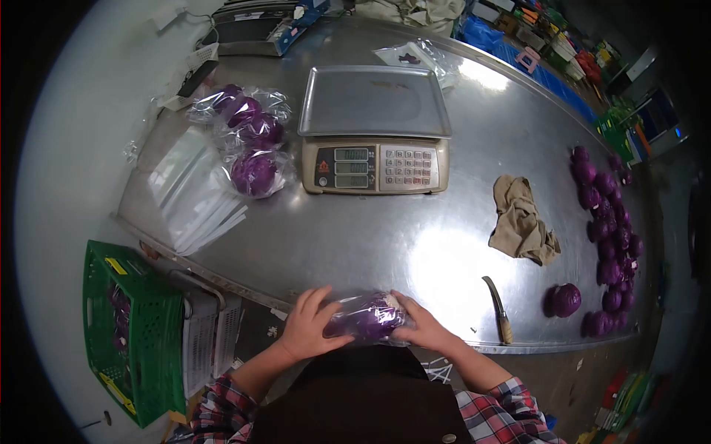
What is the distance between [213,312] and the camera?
85.1cm

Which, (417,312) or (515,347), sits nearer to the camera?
(417,312)

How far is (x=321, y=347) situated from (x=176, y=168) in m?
0.691

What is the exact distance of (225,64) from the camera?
622 millimetres

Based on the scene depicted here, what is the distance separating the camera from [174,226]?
0.496m

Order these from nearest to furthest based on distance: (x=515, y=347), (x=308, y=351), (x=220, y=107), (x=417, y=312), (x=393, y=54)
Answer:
(x=308, y=351)
(x=417, y=312)
(x=515, y=347)
(x=220, y=107)
(x=393, y=54)

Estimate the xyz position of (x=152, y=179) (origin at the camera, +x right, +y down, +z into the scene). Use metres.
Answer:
(-0.697, -0.158, 0.514)

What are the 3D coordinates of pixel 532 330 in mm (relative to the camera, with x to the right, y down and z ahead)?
(493, 298, 453)

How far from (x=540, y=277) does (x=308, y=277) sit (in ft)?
2.102

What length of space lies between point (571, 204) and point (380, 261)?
2.467 ft

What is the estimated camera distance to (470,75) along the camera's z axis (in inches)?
59.96

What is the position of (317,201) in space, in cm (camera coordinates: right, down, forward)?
(-9.8, -5.8, 53.0)

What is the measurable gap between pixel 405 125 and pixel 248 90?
48.6cm

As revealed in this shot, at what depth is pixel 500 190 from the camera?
53.3 centimetres

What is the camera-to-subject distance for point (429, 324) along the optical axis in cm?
36.2

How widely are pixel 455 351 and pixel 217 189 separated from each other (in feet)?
2.186

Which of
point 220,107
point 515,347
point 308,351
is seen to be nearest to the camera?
point 308,351

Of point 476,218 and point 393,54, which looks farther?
point 393,54

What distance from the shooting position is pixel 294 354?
328mm

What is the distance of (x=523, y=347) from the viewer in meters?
0.414

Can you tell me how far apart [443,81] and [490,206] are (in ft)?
1.369

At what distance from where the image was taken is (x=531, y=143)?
1.929ft

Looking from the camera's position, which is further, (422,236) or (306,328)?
(422,236)
